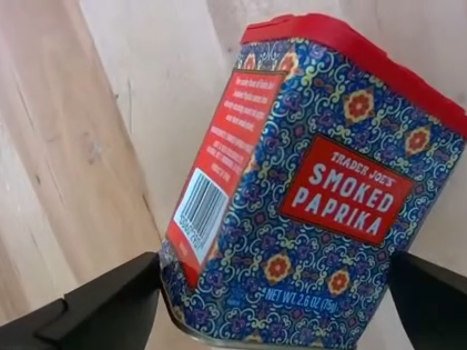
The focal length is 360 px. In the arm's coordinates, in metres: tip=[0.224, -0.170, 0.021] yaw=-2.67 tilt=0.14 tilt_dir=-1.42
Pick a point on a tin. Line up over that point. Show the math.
Tin: at (320, 189)
Spot straight below the gripper: (278, 266)
Offset right in the picture ≈ 0.008 m
Offset up in the picture ≈ 0.026 m
Picture right, in the arm's axes = (cos(yaw), sin(yaw)) = (cos(-2.67), sin(-2.67)) = (-0.891, -0.454)
Picture up, in the arm's axes = (-sin(yaw), cos(yaw)) = (0.454, -0.891)
Move = offset right × picture right + offset up × picture up = 0.008 × (-0.891, -0.454) + 0.026 × (0.454, -0.891) = (0.005, -0.027) m
Goal = tip + move = (0.224, -0.170) + (0.005, -0.027) = (0.229, -0.197) m
Length of the move = √(0.005² + (-0.027)²) = 0.027 m
Lined up before the move (within 0.02 m)? 0.027 ≥ 0.02, so no
